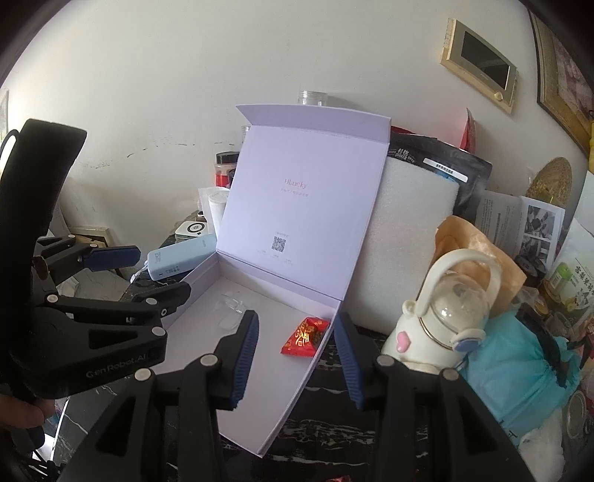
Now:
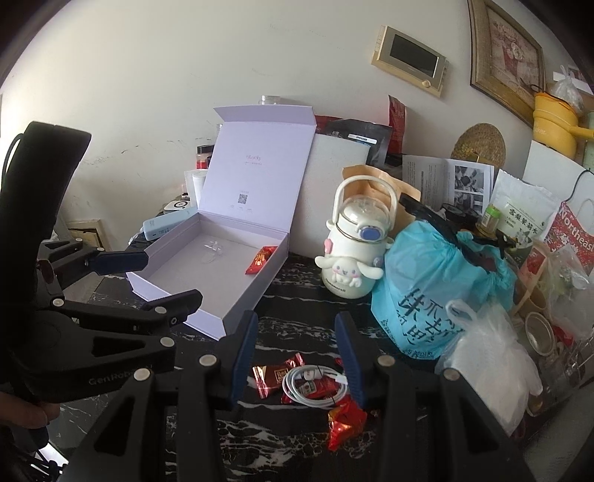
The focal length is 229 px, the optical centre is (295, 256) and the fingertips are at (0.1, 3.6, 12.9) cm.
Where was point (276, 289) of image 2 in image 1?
[322, 378]
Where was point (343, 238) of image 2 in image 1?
[426, 338]
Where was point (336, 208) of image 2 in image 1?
[427, 299]
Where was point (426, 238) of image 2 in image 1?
[526, 353]
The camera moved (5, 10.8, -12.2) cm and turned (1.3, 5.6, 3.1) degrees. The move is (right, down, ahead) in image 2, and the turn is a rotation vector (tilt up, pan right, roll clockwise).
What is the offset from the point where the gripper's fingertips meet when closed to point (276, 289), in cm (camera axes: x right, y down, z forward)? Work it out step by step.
Same point in image 1: (322, 378)
Lens distortion: too large to triangulate
Depth by eye ≈ 39.1 cm
Right of the camera ≈ -3.3 cm
Down from the camera ≈ 5.8 cm
From the fingertips = (right, down, depth) - fingertips = (-3.3, 5.8, 39.1) - (0.1, 3.6, 12.9) = (-3.4, 2.2, 26.2) cm
Between the fingers? no
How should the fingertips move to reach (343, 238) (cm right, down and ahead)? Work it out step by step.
Same point in image 1: (426, 338)
Lens distortion: too large to triangulate
Depth by eye ≈ 32.1 cm
Right of the camera ≈ 6.9 cm
Down from the camera ≈ -2.6 cm
From the fingertips = (right, down, depth) - fingertips = (6.9, -2.6, 32.1) - (0.1, 3.6, 12.9) = (6.8, -6.2, 19.2) cm
Between the fingers? no
